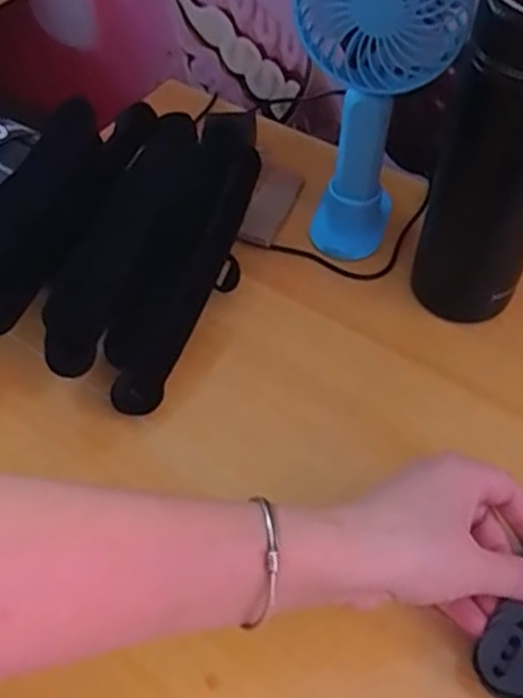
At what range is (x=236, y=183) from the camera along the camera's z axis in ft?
1.576

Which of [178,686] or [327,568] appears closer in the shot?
[327,568]

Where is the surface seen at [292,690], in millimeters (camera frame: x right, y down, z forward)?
(15, 164, 344)

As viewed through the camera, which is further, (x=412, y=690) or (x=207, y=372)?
(x=207, y=372)

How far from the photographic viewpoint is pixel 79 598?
256 millimetres

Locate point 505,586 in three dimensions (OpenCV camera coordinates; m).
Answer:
(0.112, 0.108, 0.327)

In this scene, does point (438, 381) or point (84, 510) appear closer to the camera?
point (84, 510)

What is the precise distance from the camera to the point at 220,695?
13.46 inches

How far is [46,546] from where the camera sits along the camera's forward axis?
252 millimetres

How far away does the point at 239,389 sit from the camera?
470mm

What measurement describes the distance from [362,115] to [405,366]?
0.170 m

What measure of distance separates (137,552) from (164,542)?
0.036 ft

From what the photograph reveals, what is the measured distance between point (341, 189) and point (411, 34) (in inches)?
4.62

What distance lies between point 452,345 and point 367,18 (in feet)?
0.713

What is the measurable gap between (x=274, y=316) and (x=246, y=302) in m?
0.022

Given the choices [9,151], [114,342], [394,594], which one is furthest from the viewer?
[9,151]

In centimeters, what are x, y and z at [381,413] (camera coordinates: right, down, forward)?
(7.7, 4.1, 45.1)

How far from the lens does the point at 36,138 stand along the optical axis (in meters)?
0.519

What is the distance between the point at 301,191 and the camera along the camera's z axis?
56.0 cm

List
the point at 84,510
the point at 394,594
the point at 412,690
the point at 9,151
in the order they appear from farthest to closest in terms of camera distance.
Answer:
the point at 9,151 → the point at 412,690 → the point at 394,594 → the point at 84,510

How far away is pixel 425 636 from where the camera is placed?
356 mm

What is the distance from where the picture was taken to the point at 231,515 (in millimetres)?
281

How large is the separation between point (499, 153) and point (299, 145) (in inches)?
9.74
